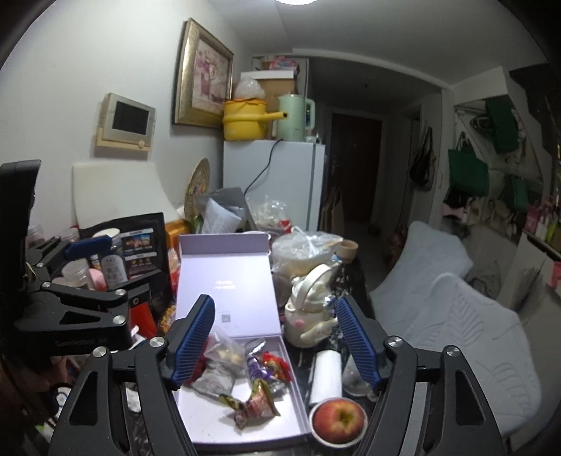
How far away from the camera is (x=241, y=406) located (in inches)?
10.10

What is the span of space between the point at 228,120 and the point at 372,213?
345.2cm

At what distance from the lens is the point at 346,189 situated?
3.660m

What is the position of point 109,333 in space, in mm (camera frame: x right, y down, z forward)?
(-86, 48, 79)

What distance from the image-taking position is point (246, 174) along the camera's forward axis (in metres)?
1.049

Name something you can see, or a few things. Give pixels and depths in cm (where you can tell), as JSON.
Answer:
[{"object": "bowl", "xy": [338, 421]}, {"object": "white roll", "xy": [328, 375], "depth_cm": 35.1}, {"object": "glass", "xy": [354, 375]}, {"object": "bag", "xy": [224, 354], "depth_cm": 34.1}, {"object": "wrappers", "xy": [256, 403], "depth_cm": 26.4}, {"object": "cream kettle-shaped bottle", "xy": [312, 309], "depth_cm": 40.1}]

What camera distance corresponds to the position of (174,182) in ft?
2.622

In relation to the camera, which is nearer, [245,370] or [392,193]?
[245,370]

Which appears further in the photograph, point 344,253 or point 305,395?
point 344,253

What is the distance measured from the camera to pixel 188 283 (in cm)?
46.6

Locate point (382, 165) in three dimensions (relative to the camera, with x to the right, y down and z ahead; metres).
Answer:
(1.884, -1.302, 3.337)

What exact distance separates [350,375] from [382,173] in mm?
3807

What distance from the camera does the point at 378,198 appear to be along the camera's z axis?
11.701ft

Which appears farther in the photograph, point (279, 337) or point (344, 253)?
point (344, 253)

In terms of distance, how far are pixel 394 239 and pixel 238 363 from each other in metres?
2.442

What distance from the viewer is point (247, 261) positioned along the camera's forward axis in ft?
1.751

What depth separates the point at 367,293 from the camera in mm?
655

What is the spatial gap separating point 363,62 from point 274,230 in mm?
1582
